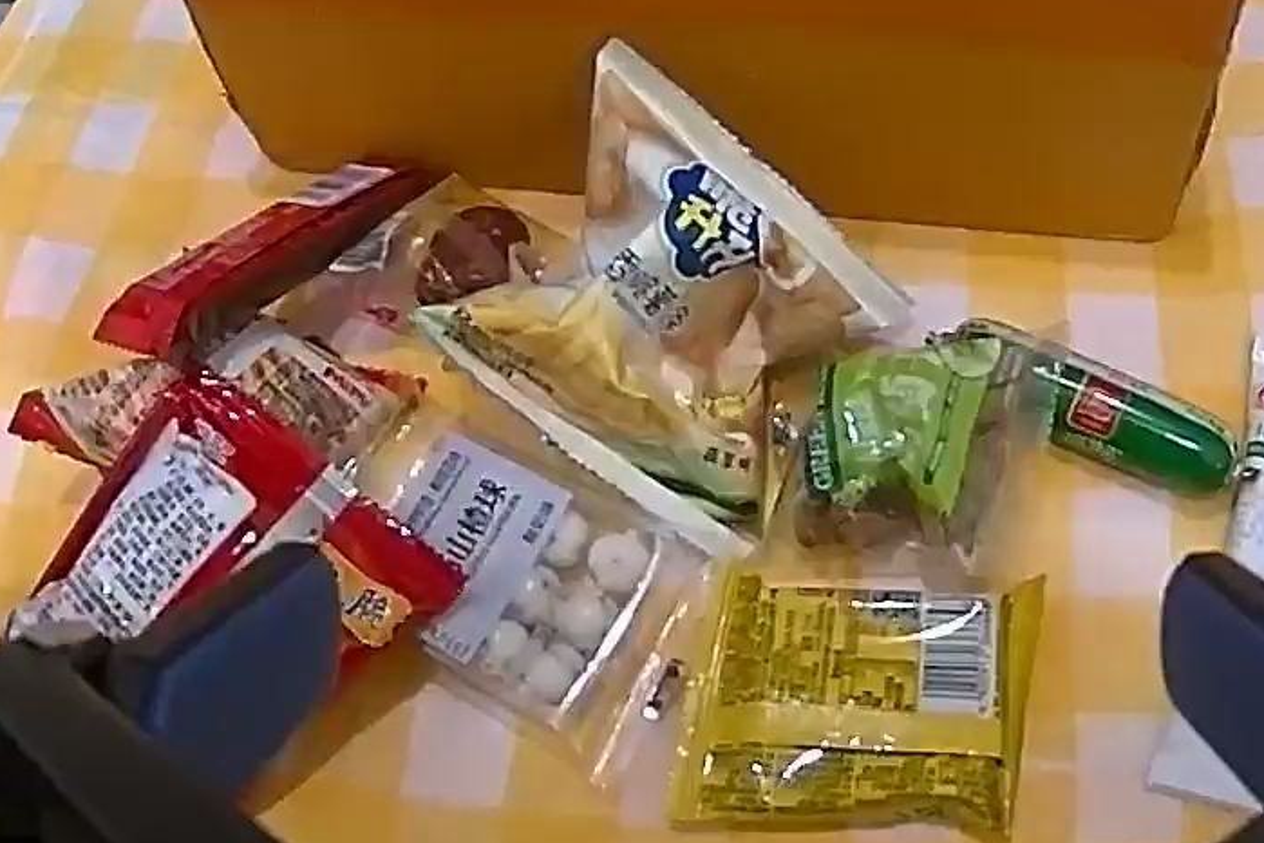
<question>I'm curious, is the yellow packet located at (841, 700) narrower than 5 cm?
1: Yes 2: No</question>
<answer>2</answer>
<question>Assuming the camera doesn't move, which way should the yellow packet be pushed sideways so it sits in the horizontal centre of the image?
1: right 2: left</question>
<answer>2</answer>
